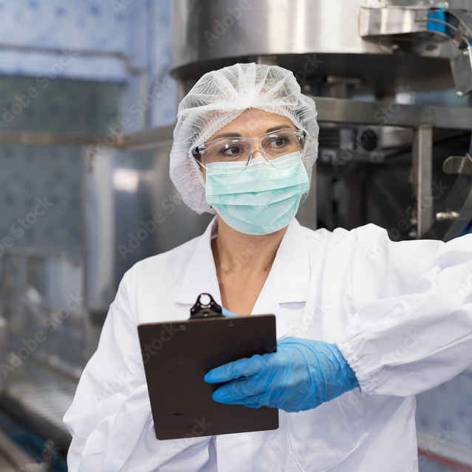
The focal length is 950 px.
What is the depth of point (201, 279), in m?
1.262
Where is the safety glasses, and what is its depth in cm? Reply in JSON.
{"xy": [251, 147], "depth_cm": 122.0}
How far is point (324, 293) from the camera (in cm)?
120.3
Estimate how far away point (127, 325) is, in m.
1.253
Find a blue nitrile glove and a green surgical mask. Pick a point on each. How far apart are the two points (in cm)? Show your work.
Blue nitrile glove: at (285, 377), depth ~ 102.6 cm
Green surgical mask: at (256, 192), depth ~ 120.4 cm
Gap in the image plane ~ 21.4 cm
Depth gap = 120.4 - 102.6 = 17.8 cm
Distance = sqrt(gap in the image plane**2 + depth gap**2) = sqrt(21.4**2 + 17.8**2) = 27.8 cm
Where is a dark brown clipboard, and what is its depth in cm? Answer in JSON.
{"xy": [190, 367], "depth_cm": 101.7}
